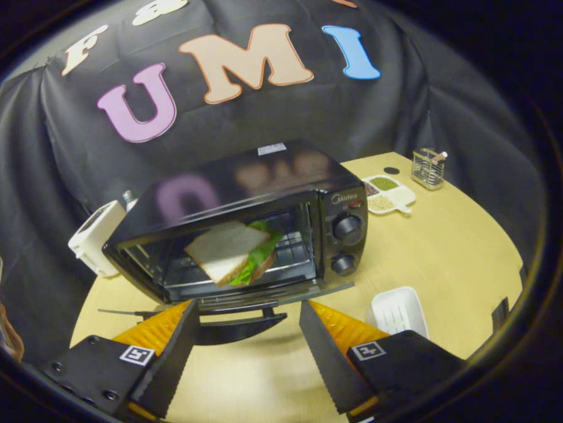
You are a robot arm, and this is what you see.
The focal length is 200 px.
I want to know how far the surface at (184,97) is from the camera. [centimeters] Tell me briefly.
About 48.5 cm from the camera.
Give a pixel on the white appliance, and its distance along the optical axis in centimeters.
(97,237), 34.0 cm
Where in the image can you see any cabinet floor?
I can't tell, because I don't see any cabinet floor.
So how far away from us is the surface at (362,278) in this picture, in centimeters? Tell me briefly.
Maybe 29.8 cm.
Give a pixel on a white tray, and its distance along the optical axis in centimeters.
(398,311), 22.3 cm
